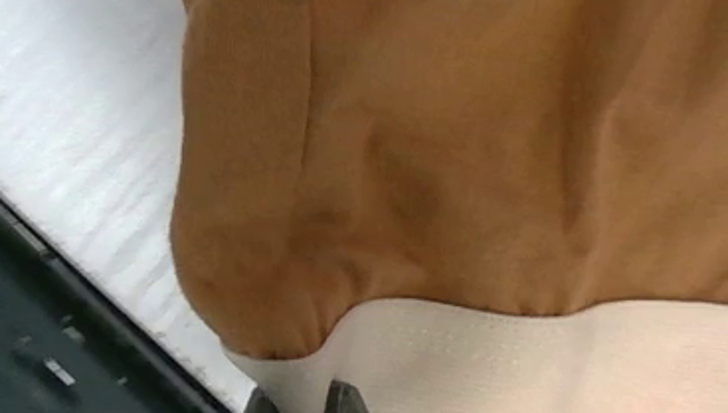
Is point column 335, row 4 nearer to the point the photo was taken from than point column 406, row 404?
yep

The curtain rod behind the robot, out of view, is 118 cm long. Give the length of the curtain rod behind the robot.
The curtain rod is 118 cm long.

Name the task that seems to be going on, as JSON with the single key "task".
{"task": "handling or folding cloth"}

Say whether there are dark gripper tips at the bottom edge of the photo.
Yes, there are.

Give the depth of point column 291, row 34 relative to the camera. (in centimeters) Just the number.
15.1

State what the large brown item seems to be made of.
Woven fabric

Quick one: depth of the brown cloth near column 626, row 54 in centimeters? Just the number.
16.1

